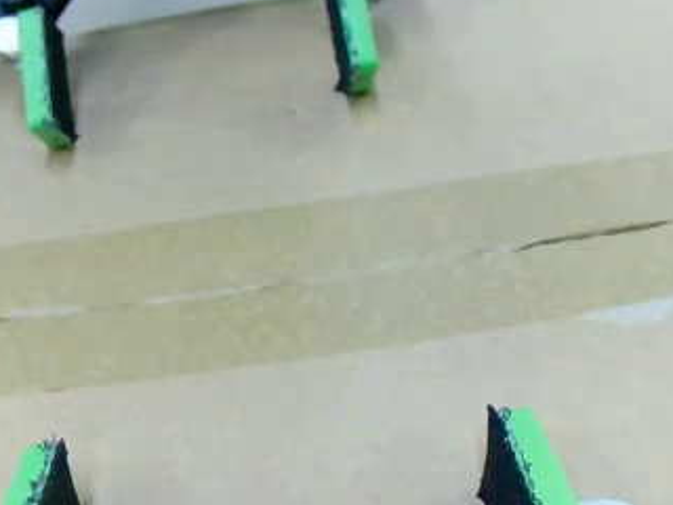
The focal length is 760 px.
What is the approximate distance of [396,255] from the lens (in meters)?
0.185

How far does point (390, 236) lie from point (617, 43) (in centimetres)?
11.2

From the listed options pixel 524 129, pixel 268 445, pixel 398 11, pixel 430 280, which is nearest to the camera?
pixel 268 445

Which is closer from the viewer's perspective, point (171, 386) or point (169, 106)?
point (171, 386)

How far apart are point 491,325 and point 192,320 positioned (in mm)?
68

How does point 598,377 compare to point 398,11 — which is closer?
point 598,377

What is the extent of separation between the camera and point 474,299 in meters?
0.177

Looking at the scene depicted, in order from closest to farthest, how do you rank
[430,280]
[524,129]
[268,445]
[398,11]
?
[268,445], [430,280], [524,129], [398,11]

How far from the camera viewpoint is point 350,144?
0.209m

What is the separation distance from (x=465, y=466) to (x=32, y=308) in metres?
0.110

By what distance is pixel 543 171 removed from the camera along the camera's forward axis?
7.90 inches

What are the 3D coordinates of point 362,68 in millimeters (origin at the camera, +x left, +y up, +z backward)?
(-8, 51, -208)

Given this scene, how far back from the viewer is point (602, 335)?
168 mm

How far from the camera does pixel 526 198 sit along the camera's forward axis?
0.195 meters

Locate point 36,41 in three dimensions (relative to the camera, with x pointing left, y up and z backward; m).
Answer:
(0.084, 0.061, -0.202)

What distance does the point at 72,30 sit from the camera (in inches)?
17.23

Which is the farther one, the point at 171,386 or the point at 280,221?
the point at 280,221

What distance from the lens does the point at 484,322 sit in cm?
17.2

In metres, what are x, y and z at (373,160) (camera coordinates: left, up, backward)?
(-0.010, 0.025, -0.205)

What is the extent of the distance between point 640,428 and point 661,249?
0.051m

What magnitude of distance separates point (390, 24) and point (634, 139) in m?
0.088

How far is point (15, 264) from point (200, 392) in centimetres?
6.8

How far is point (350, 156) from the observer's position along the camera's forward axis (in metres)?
0.206
